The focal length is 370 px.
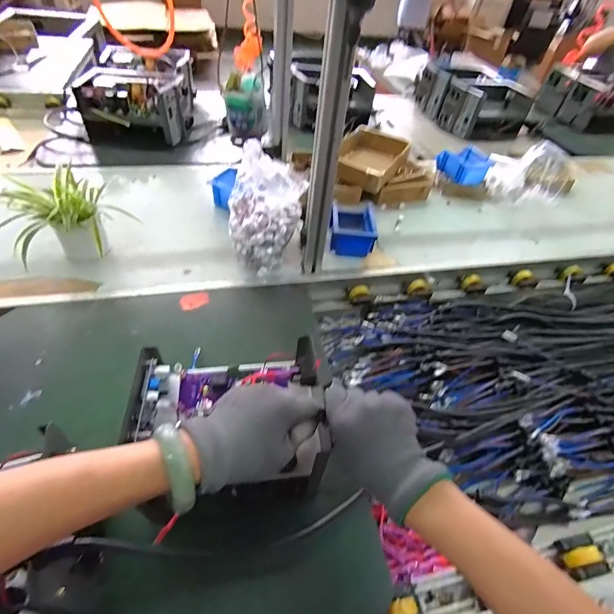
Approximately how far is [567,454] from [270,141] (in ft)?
3.309

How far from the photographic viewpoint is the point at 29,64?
1.621m

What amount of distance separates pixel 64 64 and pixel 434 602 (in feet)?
7.763

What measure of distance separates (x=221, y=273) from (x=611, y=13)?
228.0 cm

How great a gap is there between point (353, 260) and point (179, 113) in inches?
30.70

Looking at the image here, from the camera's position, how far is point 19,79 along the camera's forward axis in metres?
1.547

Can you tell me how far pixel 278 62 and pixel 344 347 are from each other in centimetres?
73.2

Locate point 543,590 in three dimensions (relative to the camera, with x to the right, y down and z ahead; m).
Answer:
(0.176, 0.211, 0.278)

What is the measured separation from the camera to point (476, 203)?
1.137 meters

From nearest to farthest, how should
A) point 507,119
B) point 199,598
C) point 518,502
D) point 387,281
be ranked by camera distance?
point 199,598, point 518,502, point 387,281, point 507,119

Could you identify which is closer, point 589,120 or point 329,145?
point 329,145

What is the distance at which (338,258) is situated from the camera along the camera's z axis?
0.869 metres

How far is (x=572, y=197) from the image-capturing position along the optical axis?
47.01 inches

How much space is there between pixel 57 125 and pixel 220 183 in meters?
0.785

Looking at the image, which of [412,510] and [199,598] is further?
[199,598]

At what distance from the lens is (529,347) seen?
2.678 ft

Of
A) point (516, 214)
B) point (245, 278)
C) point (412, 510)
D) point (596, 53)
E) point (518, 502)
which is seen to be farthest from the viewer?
point (596, 53)

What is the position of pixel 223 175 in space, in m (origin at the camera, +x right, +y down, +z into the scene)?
(-0.219, -0.343, 0.977)

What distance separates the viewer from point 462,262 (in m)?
0.919

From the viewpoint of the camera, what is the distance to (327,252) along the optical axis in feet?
2.850

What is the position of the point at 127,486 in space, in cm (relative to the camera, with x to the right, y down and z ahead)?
(-13.3, 13.3, 27.7)

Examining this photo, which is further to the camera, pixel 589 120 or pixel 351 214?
pixel 589 120

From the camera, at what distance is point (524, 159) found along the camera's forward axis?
3.425 feet
